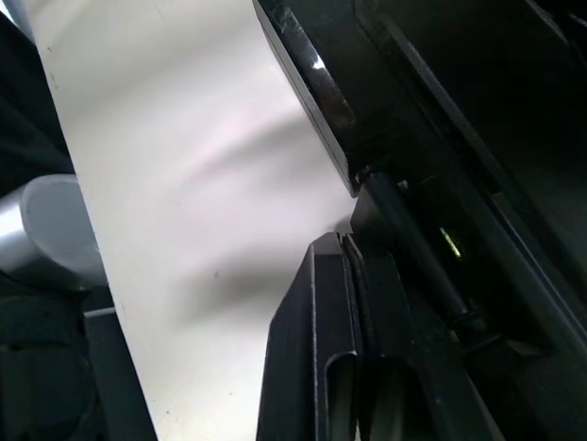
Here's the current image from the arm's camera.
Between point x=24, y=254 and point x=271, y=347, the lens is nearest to point x=271, y=347.
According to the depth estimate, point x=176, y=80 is 5.9in from the camera.
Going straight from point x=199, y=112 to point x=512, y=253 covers 4.6in.
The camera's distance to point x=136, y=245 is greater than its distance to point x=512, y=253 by 2.4in.
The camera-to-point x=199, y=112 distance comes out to 5.6in.
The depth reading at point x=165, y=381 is 4.2in.
